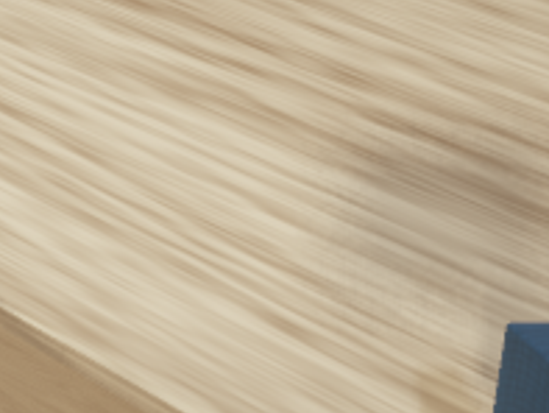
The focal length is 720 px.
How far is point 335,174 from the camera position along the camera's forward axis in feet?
0.628

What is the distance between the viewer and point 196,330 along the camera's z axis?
0.168 meters

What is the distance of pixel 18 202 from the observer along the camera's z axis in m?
0.173

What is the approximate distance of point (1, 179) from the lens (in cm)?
17.5

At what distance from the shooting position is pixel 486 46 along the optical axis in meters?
0.217

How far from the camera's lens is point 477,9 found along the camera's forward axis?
222 mm

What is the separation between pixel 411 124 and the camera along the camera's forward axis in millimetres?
202

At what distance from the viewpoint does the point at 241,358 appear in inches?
6.56

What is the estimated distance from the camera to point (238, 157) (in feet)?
0.621
